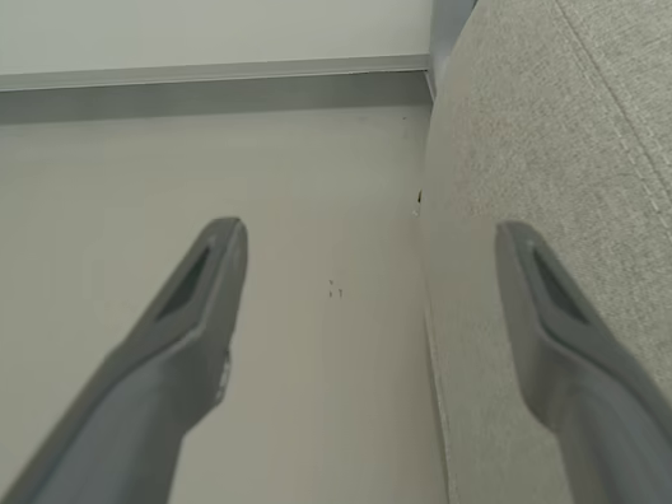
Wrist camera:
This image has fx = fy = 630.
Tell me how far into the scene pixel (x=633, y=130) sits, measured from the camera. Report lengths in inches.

About 7.4 inches from the camera.

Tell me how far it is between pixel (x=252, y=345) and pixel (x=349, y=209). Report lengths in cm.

Roughly 16.8 centimeters.

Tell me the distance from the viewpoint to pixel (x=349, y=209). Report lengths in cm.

It's roughly 60.2 centimeters from the lens.

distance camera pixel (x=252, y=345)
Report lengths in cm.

Pixel (x=252, y=345) sits about 51.0 centimeters away.

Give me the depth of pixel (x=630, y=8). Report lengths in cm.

It's 21.6 centimeters away.

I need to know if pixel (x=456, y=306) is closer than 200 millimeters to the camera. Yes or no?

no

